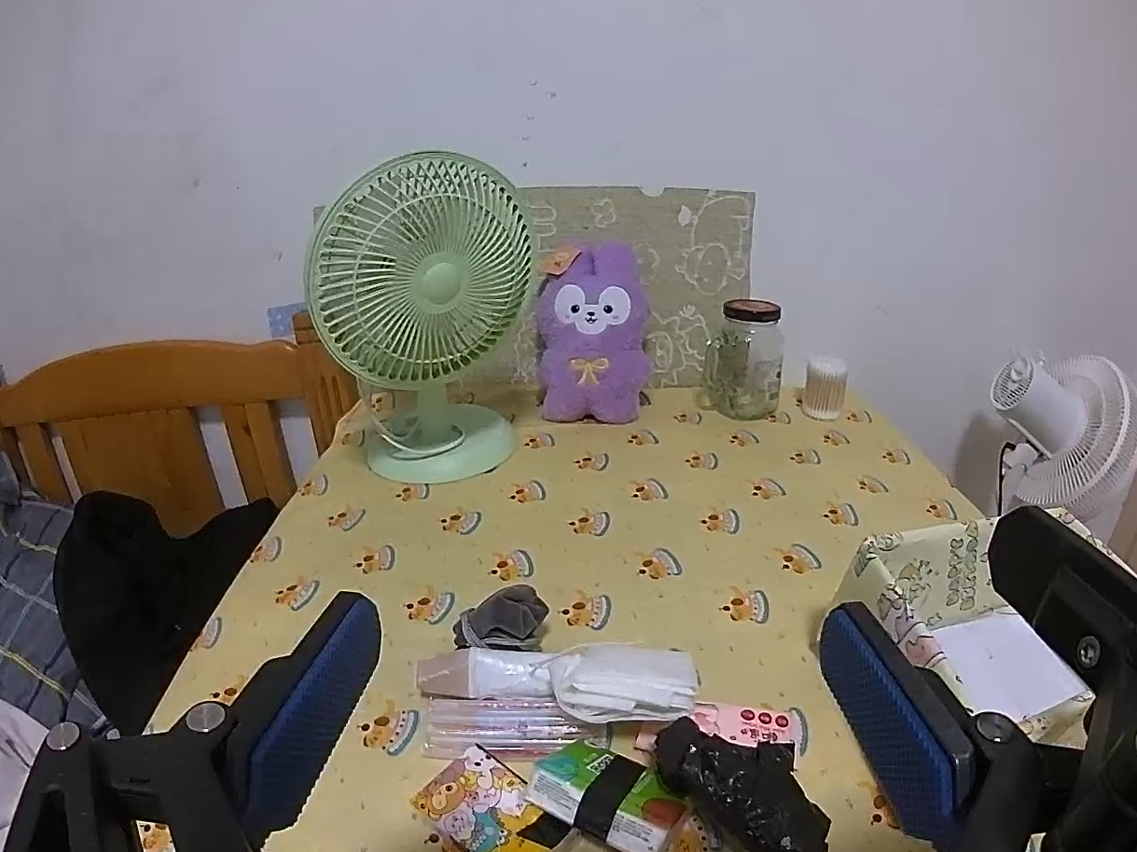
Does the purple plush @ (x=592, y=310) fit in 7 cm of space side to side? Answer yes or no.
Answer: no
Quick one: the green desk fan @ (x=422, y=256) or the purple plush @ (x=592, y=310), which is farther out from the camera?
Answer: the purple plush
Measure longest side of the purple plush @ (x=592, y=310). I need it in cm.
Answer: 22.3 cm
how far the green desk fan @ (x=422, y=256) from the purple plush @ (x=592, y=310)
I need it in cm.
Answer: 26.6 cm
